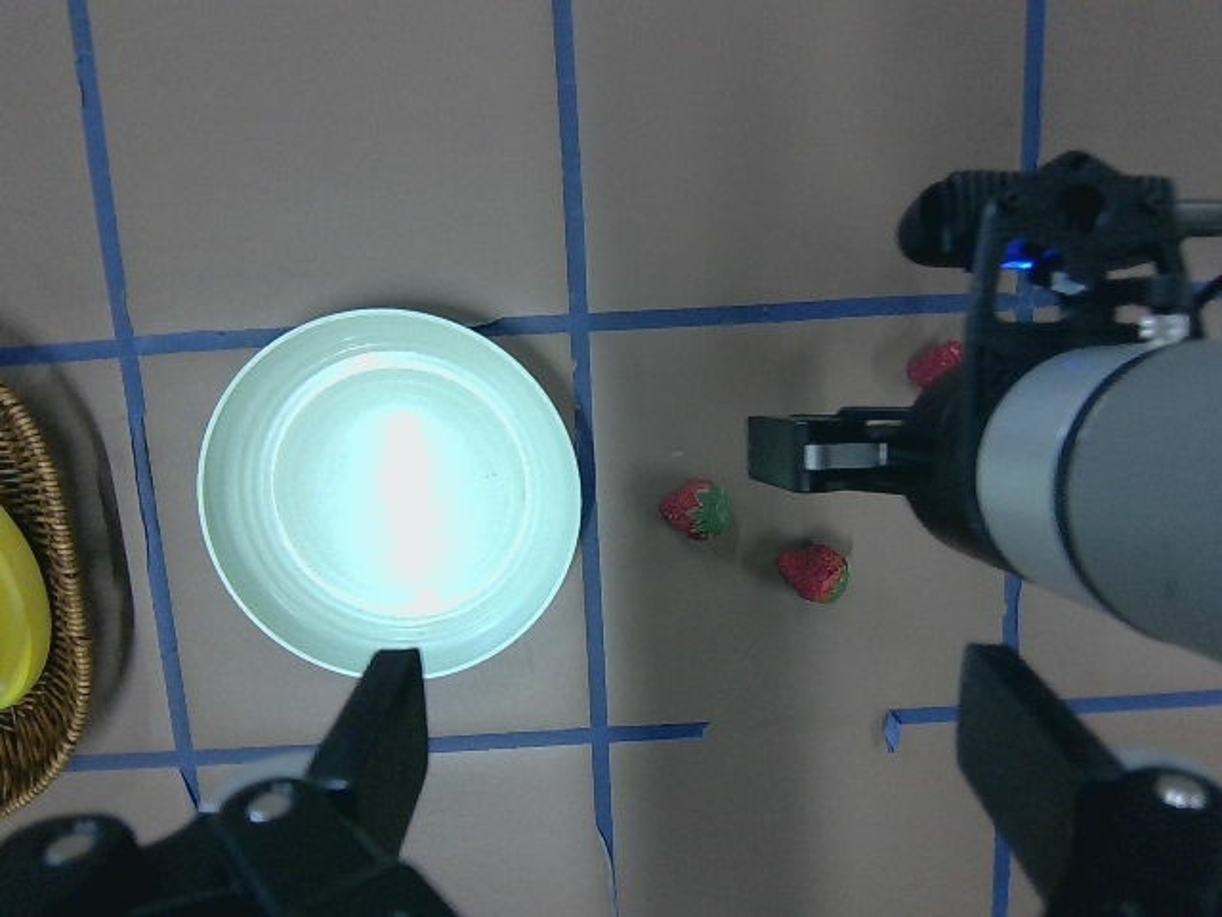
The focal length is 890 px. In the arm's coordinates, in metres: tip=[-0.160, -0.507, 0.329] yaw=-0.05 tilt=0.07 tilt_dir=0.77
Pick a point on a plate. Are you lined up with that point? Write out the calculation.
Plate: pixel (388, 495)
Going straight down, the gripper lands at: (633, 432)
Gap right in the image ≈ -0.133 m
Gap up in the image ≈ -0.031 m
Image right, in the arm's axes = (cos(yaw), sin(yaw)) = (cos(-0.05), sin(-0.05)) = (0.999, -0.050)
Image up, in the arm's axes = (-sin(yaw), cos(yaw)) = (0.050, 0.999)
Move = gap right × image right + gap up × image up = -0.133 × (0.999, -0.050) + (-0.031) × (0.050, 0.999) = (-0.134, -0.024) m
New position = tip + move = (-0.160, -0.507) + (-0.134, -0.024) = (-0.294, -0.531) m
Distance to move = √((-0.134)² + (-0.024)²) = 0.136 m
Lined up (within 0.02 m)? 0.136 ≥ 0.02, so no
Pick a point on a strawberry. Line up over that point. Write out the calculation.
Strawberry: pixel (816, 572)
Going straight down, the gripper lands at: (633, 432)
Gap right in the image ≈ 0.096 m
Gap up in the image ≈ -0.074 m
Image right, in the arm's axes = (cos(yaw), sin(yaw)) = (cos(-0.05), sin(-0.05)) = (0.999, -0.050)
Image up, in the arm's axes = (-sin(yaw), cos(yaw)) = (0.050, 0.999)
Move = gap right × image right + gap up × image up = 0.096 × (0.999, -0.050) + (-0.074) × (0.050, 0.999) = (0.092, -0.079) m
New position = tip + move = (-0.160, -0.507) + (0.092, -0.079) = (-0.068, -0.586) m
Distance to move = √(0.092² + (-0.079)²) = 0.121 m
Lined up already (within 0.02 m)? 0.121 ≥ 0.02, so no
